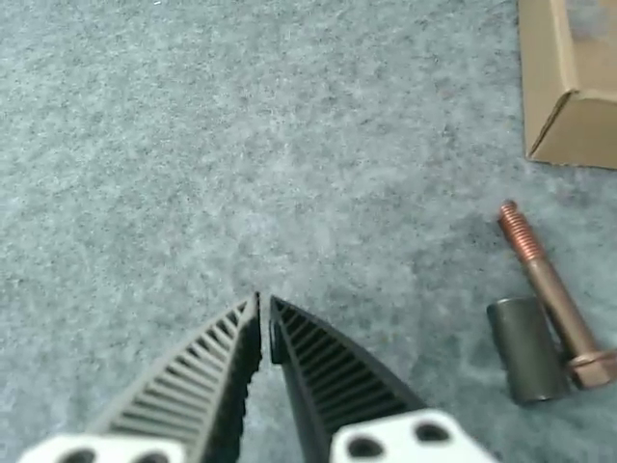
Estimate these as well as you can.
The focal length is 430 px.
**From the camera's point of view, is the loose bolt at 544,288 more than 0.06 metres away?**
Yes

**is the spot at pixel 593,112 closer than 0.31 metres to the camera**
Yes

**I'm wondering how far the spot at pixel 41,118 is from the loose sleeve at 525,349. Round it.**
0.23 metres

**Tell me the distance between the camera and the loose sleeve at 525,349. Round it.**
0.15 metres

